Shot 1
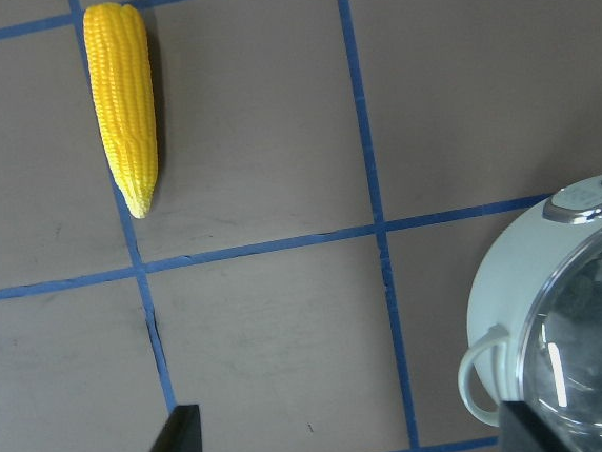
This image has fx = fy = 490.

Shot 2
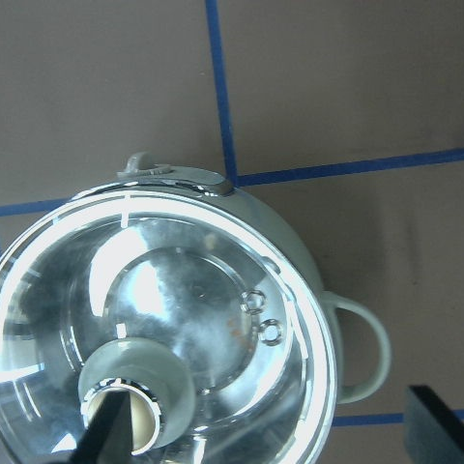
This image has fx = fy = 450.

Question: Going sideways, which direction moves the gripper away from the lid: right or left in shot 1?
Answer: left

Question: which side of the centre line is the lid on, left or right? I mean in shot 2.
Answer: left

